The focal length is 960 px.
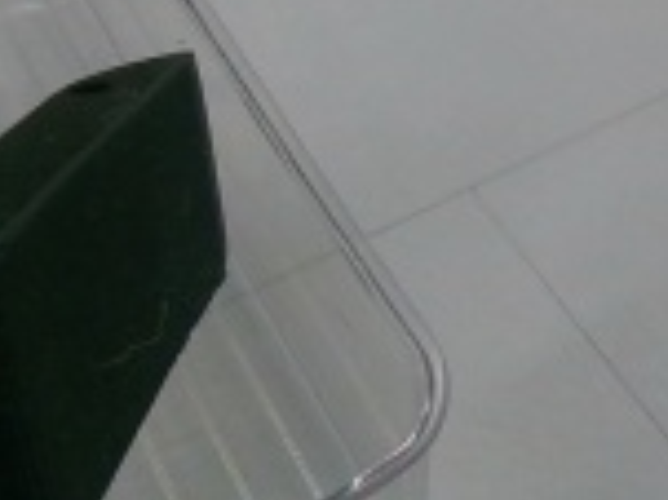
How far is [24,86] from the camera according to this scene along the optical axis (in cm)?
23.4

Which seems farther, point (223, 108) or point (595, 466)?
point (223, 108)

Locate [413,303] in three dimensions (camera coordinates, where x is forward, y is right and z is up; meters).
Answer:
(0.197, 0.016, -0.011)

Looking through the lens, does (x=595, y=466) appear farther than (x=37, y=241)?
Yes

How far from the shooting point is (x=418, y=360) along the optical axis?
17.9 centimetres

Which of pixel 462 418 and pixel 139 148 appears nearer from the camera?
pixel 139 148

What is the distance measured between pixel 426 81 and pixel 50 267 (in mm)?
164

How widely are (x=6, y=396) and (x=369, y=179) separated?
0.146 m

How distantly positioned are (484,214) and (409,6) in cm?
6.8

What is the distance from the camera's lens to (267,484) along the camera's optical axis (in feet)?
0.572

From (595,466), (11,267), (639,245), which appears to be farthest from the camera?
(639,245)

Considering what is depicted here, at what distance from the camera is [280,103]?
0.227 meters

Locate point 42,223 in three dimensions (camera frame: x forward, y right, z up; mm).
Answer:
(75, -20, 2)

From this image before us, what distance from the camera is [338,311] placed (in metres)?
0.195

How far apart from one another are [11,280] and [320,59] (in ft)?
0.561

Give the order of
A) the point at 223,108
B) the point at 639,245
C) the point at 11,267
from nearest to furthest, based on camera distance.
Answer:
the point at 11,267
the point at 639,245
the point at 223,108

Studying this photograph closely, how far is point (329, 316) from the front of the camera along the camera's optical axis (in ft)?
0.640

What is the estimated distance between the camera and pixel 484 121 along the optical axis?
221 millimetres

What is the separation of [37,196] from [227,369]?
0.117 metres

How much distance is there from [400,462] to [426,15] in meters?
0.121

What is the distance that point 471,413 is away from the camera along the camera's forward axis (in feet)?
0.594

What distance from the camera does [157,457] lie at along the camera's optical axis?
0.178 metres

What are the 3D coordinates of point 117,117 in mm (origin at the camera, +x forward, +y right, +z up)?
(85, -17, 11)
